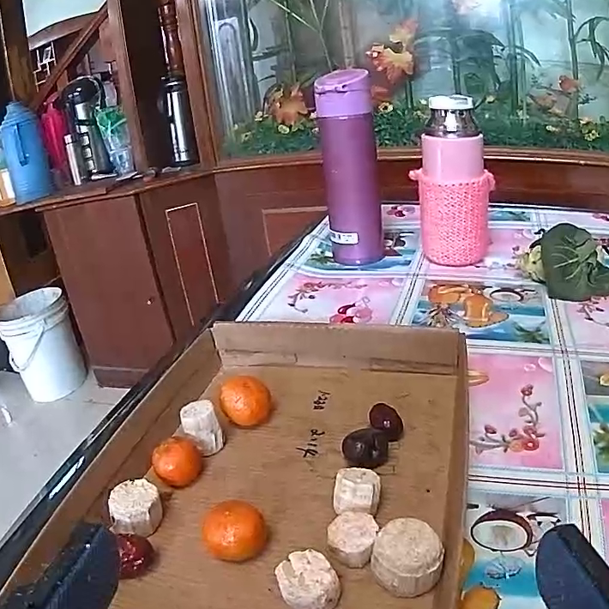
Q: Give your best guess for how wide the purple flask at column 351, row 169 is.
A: ~6.0cm
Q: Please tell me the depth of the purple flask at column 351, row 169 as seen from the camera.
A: ~54.7cm
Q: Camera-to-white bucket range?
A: ~173.7cm
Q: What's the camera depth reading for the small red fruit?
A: ~25.1cm
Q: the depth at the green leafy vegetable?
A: ~47.9cm
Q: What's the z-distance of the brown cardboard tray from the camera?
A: ~36.7cm
